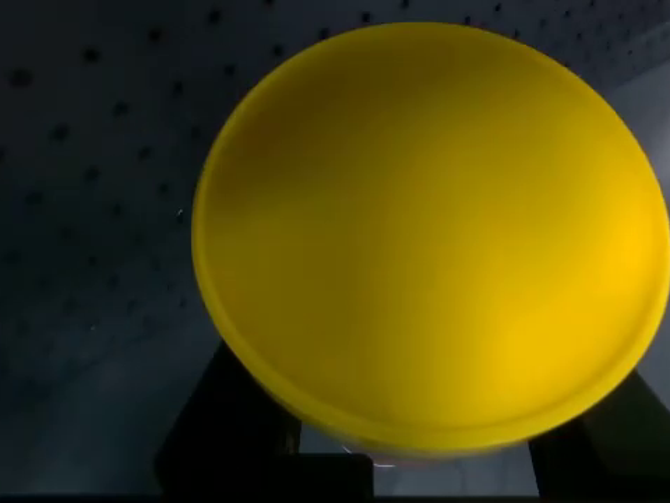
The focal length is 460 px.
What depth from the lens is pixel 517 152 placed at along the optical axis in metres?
0.067

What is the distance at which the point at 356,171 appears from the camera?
0.067 m

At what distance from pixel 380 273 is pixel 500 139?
28 mm

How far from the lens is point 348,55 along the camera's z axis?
0.241 feet

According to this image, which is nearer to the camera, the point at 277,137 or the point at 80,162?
the point at 277,137

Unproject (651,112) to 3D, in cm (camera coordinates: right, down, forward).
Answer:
(30.1, -13.3, 41.5)

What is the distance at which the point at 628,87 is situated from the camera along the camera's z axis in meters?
0.440

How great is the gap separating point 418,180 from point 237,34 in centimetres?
17.4

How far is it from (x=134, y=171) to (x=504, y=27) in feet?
0.848

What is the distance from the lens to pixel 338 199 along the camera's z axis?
66mm

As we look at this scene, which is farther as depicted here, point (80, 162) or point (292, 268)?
point (80, 162)

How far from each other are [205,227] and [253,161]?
0.012 meters

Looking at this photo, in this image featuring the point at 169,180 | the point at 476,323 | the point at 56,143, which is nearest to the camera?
the point at 476,323

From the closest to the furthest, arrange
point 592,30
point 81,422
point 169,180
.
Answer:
point 169,180 → point 81,422 → point 592,30

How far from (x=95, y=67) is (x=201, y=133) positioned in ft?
0.181

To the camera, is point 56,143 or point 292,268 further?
point 56,143

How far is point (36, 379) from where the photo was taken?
30.0 centimetres

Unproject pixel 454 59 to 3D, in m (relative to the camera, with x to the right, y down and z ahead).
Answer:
(0.019, -0.031, 0.073)

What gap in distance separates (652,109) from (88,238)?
48.2 cm

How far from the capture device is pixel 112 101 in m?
0.203

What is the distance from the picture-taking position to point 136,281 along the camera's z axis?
0.287m

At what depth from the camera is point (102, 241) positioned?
0.837 ft

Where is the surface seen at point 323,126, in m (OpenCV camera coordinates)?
(-0.002, -0.019, 0.070)
